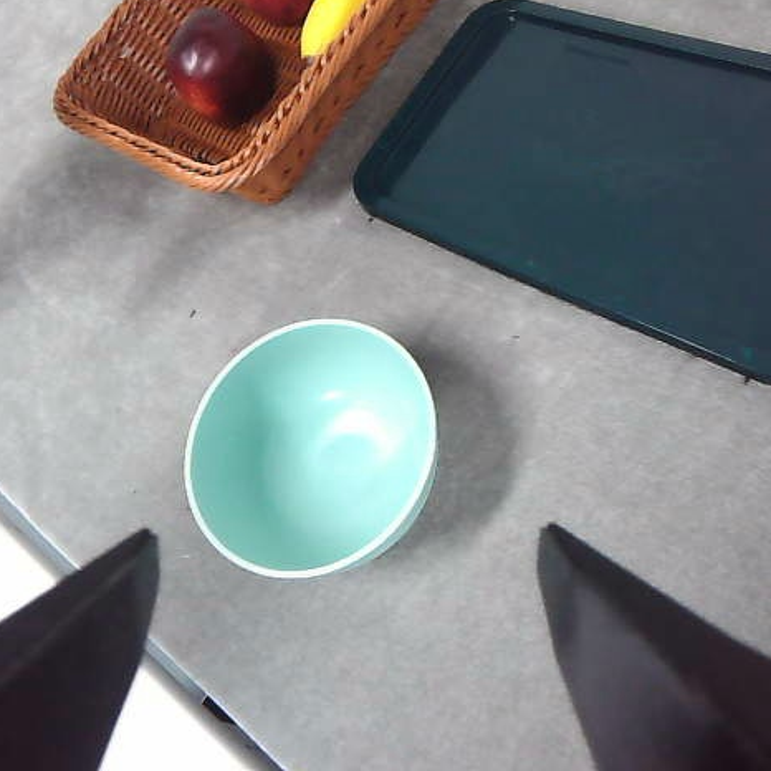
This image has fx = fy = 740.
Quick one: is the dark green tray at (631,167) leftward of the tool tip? nope
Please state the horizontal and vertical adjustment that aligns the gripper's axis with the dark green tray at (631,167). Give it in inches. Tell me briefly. You'd move 5.7 in to the right and 1.2 in up.
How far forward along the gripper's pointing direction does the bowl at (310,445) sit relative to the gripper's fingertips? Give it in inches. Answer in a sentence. Looking down the gripper's axis, the fingertips are behind the bowl at (310,445) by 9.5 in.
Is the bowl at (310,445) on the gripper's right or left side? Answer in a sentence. With respect to the fingers, the bowl at (310,445) is located on the left.
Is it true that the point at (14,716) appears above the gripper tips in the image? Nope.
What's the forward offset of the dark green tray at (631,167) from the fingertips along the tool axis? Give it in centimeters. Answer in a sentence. The dark green tray at (631,167) lies ahead of the gripper tips, along the gripper axis, by 29.4 cm.
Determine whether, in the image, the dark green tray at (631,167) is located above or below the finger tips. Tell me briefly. In the image, the dark green tray at (631,167) is above the finger tips.
